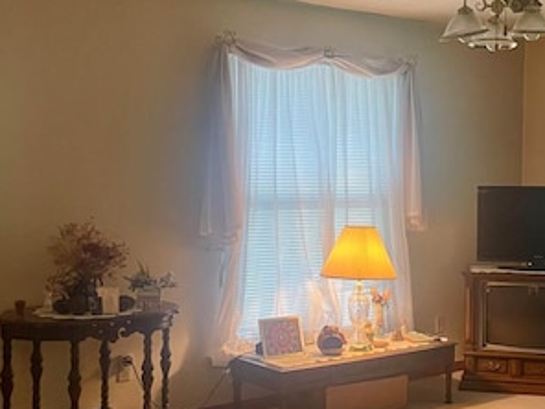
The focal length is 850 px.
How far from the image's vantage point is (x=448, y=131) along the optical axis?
236 inches

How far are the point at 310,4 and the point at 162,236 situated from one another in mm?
1705

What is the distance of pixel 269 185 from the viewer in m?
5.07

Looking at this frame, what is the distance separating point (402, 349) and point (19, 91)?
2531mm

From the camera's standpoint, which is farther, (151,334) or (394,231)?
(394,231)

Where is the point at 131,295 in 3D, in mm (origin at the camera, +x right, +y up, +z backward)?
(-714, -468, -4474)

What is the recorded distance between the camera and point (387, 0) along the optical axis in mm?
5129

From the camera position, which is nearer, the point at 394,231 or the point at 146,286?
the point at 146,286

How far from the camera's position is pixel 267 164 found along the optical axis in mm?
5055

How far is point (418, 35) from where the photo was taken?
5.79 m

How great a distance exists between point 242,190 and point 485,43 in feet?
6.41

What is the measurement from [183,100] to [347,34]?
4.15 ft

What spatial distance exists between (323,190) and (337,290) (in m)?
0.63

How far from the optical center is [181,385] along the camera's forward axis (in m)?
4.82

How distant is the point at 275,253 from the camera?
5096 millimetres

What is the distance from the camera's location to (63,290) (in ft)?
13.4

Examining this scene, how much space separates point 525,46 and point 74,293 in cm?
405

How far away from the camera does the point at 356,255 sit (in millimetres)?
4820

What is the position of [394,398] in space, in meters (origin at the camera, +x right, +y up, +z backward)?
(0.74, -1.17, -5.07)

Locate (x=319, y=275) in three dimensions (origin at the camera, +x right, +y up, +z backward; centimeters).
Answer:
(30, -44, -522)
